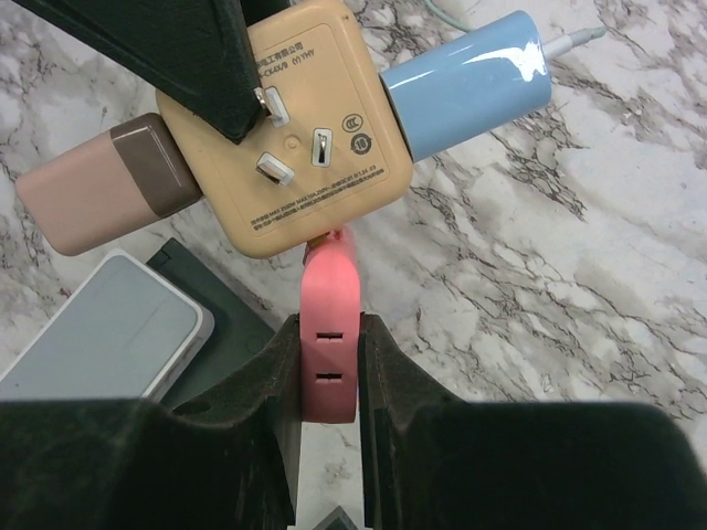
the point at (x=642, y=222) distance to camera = 300 mm
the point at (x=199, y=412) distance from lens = 70 mm
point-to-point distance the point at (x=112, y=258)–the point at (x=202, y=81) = 176 mm
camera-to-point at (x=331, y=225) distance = 123 mm
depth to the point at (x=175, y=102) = 110 mm
